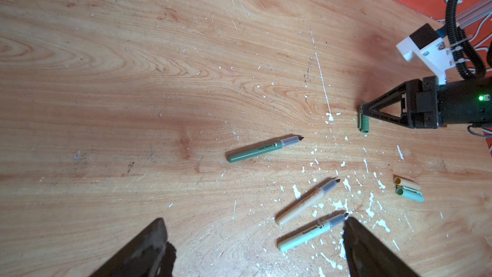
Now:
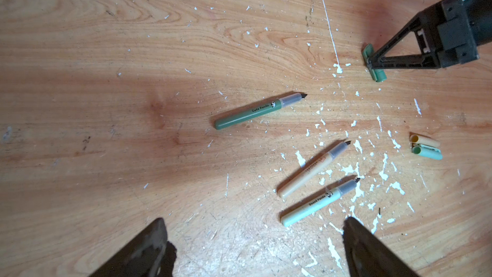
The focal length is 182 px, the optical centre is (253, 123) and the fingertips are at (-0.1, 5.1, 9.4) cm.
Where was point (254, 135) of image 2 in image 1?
[259, 169]
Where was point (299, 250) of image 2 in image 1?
[293, 275]
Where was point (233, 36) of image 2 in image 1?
[247, 88]
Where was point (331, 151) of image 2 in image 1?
[323, 187]
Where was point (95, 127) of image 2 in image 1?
[138, 155]
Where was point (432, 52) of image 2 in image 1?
[408, 113]
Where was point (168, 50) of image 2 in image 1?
[197, 98]
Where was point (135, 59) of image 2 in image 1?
[173, 104]
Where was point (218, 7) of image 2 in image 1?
[237, 66]
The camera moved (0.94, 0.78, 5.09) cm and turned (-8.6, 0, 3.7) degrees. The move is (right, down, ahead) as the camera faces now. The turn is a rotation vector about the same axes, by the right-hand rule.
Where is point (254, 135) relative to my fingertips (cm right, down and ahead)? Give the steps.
Match in image 1: (259, 169)
Lens distortion: small
With the camera's turn undone = (259, 169) rotated by (8.6, 0, -3.7) degrees = (261, 140)
Disparity in x = 261 - 254 = 7 px, too small to triangulate
Estimated depth ≈ 20.9 cm
Right of the camera = (x - centre x) × depth / focal length = (254 - 253) × 20.9 / 182 = 0.1 cm
Down from the camera = (y - centre y) × depth / focal length = (135 - 123) × 20.9 / 182 = 1.4 cm
Offset = (right, down, depth) - fingertips = (0.1, 1.4, 20.9) - (-0.1, 5.1, 9.4) = (0.2, -3.7, 11.5) cm
Would closing now pinch that exact spot? no
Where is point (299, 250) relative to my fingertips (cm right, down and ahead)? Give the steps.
Match in image 1: (293, 275)
Lens distortion: small
With the camera's turn undone = (293, 275) rotated by (8.6, 0, -3.7) degrees = (297, 231)
Disparity in y = 231 - 250 = -19 px
Pixels from centre = 231 - 123 = 108 px
Depth = (focal length × move down - pixels from centre × move ahead) / disparity = (182 × 0.78 - 108 × 5.09) / (-19) = (141.96 - 549.72) / (-19) = -407.76 / (-19) = 21.5 cm
Right of the camera ≈ 5.4 cm
Down from the camera ≈ 14.0 cm
Offset = (right, down, depth) - fingertips = (5.4, 14.0, 21.5) - (-0.1, 5.1, 9.4) = (5.5, 8.9, 12.1) cm
Would closing now pinch that exact spot? no
